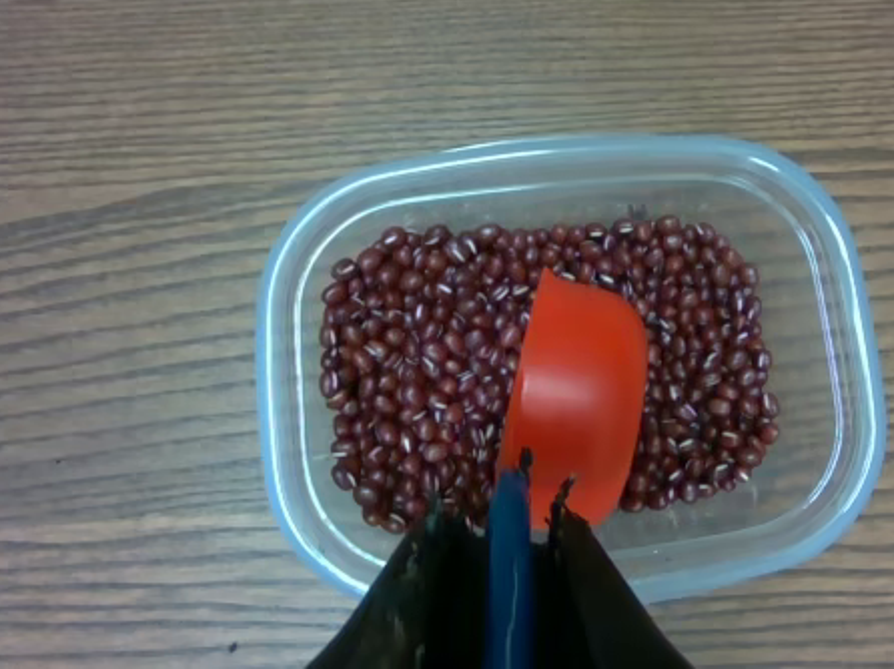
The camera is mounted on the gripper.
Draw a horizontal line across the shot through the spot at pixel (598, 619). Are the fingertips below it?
No.
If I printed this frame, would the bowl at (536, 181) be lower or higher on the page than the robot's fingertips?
The bowl at (536, 181) is higher in the frame.
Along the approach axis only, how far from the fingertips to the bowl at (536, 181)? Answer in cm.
It's 10.3 cm.
